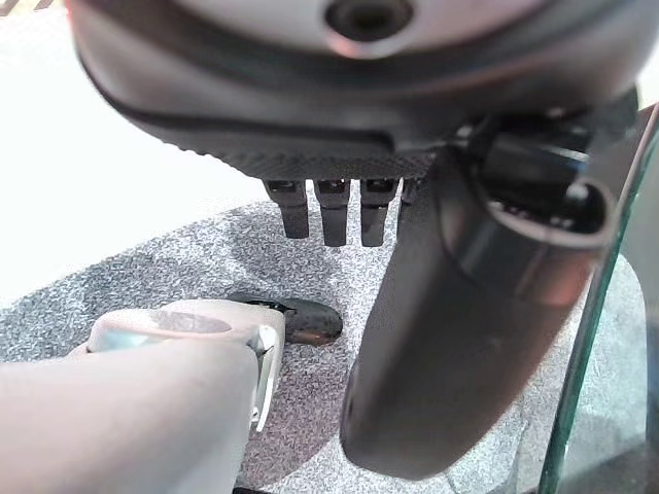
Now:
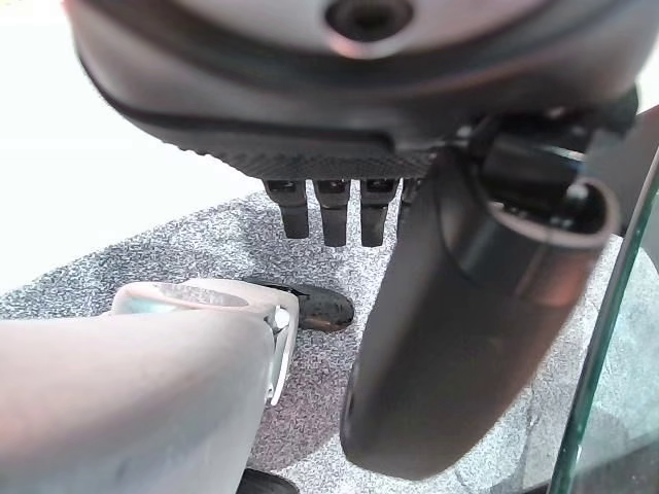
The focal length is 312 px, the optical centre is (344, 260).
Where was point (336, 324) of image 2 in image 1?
[325, 337]
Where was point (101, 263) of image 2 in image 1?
[82, 284]
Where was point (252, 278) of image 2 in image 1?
[238, 294]
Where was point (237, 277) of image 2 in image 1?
[222, 293]
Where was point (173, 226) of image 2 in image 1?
[156, 244]
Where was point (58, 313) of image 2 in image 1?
[39, 336]
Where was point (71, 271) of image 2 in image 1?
[52, 292]
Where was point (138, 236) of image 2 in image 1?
[120, 255]
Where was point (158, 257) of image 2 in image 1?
[140, 276]
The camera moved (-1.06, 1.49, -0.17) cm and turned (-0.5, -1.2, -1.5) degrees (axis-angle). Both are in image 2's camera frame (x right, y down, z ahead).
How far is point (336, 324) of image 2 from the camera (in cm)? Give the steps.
Same point in image 1: (325, 337)
Lens distortion: small
With the camera's turn undone = (325, 337) rotated by (0.5, 1.2, 1.5) degrees = (330, 334)
Parallax in y = 334 − 324 = 10 px
Pixels from centre = 334 − 260 = 74 px
Depth = (focal length × move down − pixels from centre × move ahead) ÷ parallax = (312 × 1.49 − 74 × (-0.17)) ÷ 10 = (464.88 − (-12.58)) ÷ 10 = 477.46 ÷ 10 = 47.7 cm
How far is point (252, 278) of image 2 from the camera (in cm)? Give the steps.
Same point in image 1: (238, 294)
Lens distortion: small
With the camera's turn undone = (238, 294) rotated by (0.5, 1.2, 1.5) degrees = (245, 288)
Parallax in y = 288 − 278 = 10 px
Pixels from centre = 288 − 260 = 28 px
Depth = (focal length × move down − pixels from centre × move ahead) ÷ parallax = (312 × 1.49 − 28 × (-0.17)) ÷ 10 = (464.88 − (-4.76)) ÷ 10 = 469.64 ÷ 10 = 47.0 cm
